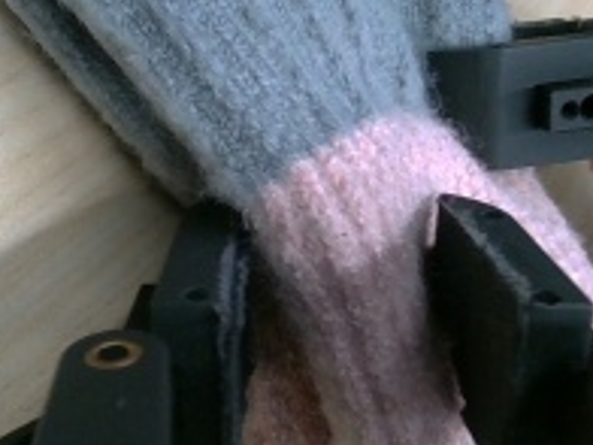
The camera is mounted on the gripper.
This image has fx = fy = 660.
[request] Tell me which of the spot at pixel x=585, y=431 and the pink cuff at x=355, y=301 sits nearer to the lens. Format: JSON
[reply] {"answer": "spot at pixel x=585, y=431"}
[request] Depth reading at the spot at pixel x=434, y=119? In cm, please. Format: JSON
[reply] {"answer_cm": 12.2}
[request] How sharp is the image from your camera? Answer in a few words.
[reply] Soft and slightly blurry
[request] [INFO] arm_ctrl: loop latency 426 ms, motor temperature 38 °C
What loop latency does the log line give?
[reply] The log line gives a loop latency of 426 ms.
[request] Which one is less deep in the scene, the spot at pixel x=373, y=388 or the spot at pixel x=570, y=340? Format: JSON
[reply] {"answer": "spot at pixel x=570, y=340"}
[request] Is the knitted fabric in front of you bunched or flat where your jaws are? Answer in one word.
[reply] Bunched
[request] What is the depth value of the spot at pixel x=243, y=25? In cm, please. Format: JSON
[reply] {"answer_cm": 10.1}
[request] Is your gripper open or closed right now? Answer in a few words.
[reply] Partly open, around the fabric
